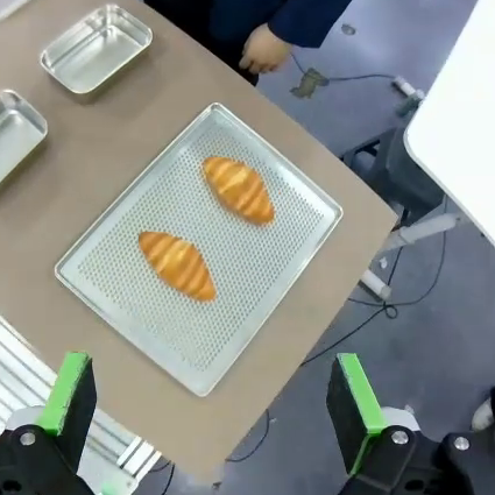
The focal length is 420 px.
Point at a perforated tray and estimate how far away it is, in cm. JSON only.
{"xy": [190, 337], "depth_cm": 64.4}
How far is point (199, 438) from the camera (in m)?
0.618
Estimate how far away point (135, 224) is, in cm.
66.3
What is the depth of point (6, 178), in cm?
59.8
